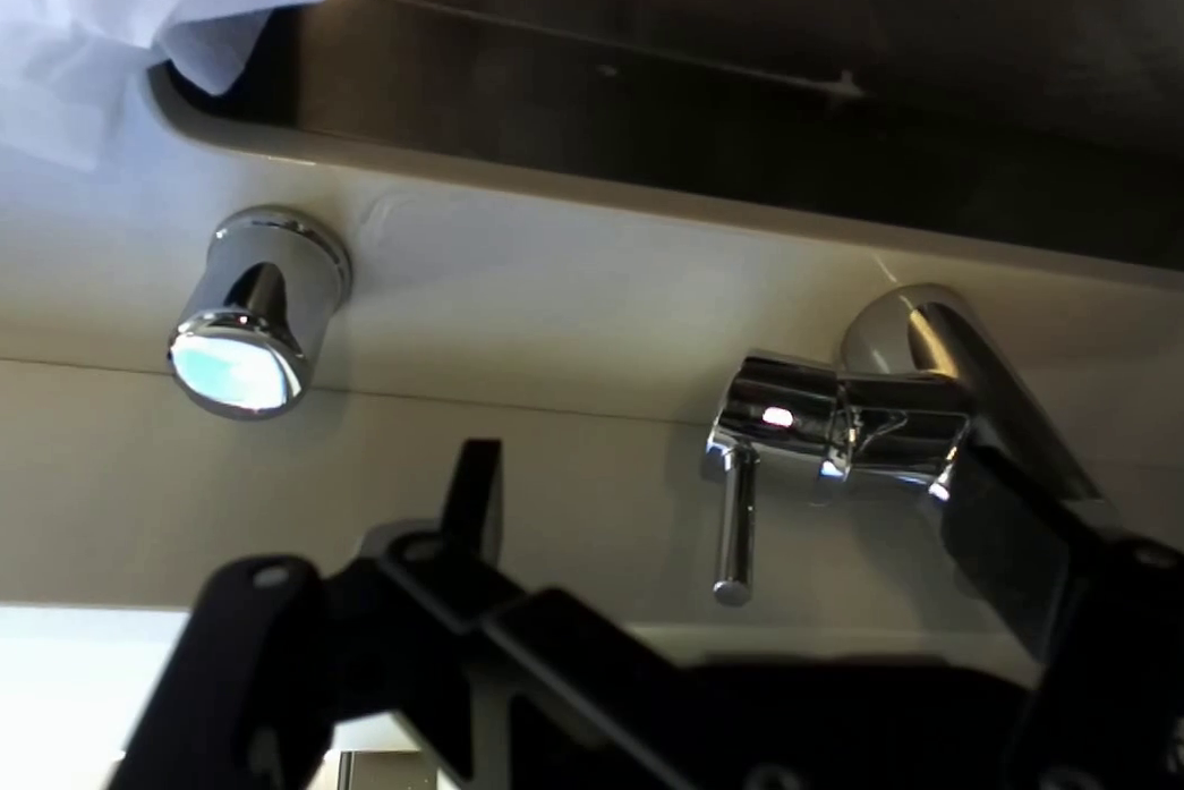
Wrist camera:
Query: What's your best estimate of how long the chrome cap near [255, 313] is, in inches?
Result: 3 inches
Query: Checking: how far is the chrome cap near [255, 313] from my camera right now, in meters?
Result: 0.24 meters
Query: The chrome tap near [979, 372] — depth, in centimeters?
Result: 29 centimeters
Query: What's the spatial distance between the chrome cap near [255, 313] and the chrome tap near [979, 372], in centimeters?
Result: 24 centimeters
